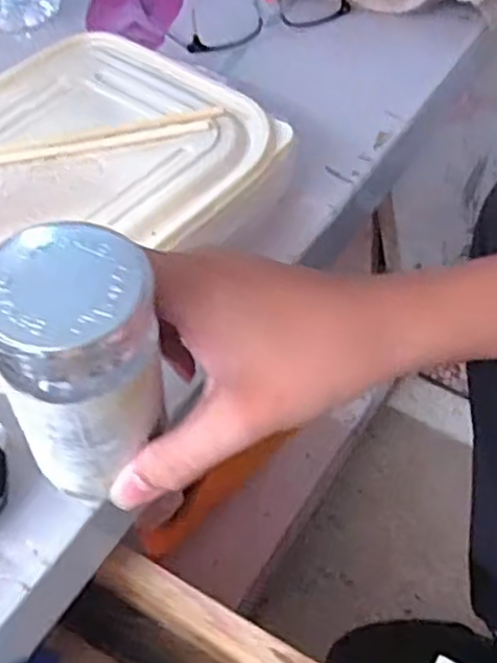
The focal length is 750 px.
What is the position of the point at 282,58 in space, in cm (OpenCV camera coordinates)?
(2.6, -20.1, 54.7)

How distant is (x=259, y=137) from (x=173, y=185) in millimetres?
59

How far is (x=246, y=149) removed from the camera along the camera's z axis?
0.426 m

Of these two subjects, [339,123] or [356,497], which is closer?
[339,123]

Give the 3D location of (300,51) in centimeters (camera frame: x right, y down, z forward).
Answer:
(4.0, -20.9, 55.4)

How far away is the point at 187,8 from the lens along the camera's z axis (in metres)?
0.561

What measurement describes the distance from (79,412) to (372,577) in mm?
547

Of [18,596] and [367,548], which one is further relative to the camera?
[367,548]

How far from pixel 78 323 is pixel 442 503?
626 millimetres

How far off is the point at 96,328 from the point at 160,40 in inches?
15.96

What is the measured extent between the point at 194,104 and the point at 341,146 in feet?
0.332

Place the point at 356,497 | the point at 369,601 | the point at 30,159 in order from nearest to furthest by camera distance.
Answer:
1. the point at 30,159
2. the point at 369,601
3. the point at 356,497

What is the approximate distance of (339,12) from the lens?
57.7cm

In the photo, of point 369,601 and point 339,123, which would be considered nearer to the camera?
point 339,123

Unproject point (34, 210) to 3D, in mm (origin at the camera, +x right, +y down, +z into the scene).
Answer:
(-112, -65, 404)

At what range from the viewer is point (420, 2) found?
56.2cm

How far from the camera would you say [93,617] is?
0.462 m

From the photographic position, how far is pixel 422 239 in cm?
77.0

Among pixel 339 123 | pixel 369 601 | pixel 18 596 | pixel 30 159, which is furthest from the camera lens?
pixel 369 601

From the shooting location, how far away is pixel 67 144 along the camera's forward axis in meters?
0.435

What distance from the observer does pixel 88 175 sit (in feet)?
1.377

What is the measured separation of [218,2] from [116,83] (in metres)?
0.134

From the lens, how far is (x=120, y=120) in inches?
17.57
